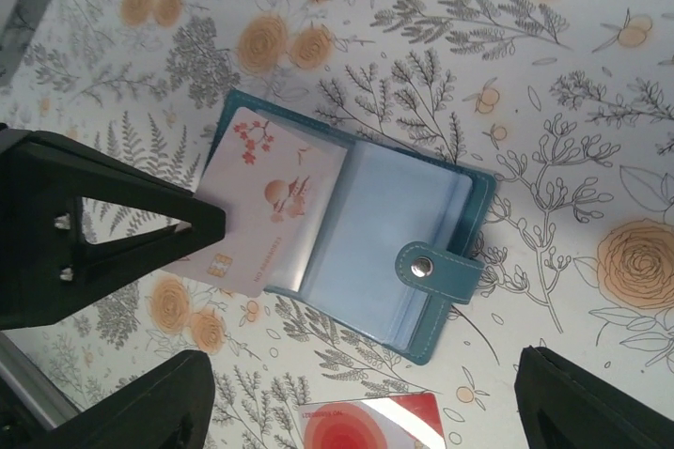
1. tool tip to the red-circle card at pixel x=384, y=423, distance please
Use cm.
about 14 cm
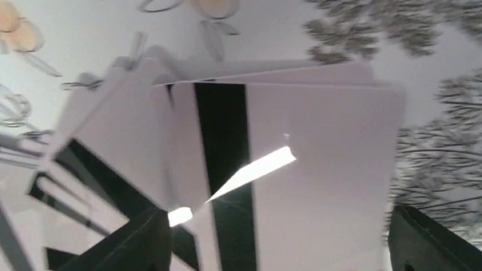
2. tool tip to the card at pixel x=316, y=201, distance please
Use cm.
about 1 cm
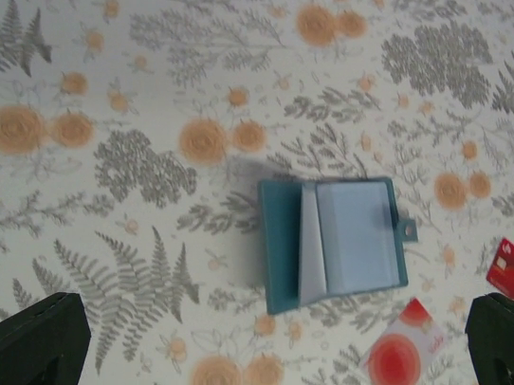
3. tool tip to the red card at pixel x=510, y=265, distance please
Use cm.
about 42 cm
